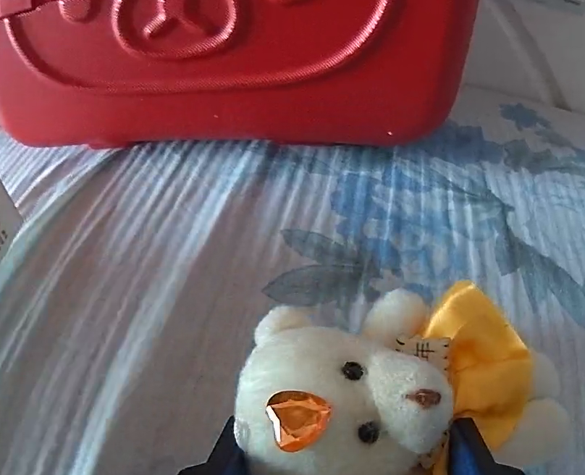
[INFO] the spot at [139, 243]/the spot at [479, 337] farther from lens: the spot at [139, 243]
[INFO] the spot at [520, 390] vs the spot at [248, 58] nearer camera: the spot at [520, 390]
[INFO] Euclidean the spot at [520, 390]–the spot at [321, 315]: 9 centimetres
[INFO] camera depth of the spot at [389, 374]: 10 centimetres
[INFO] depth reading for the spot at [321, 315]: 18 centimetres
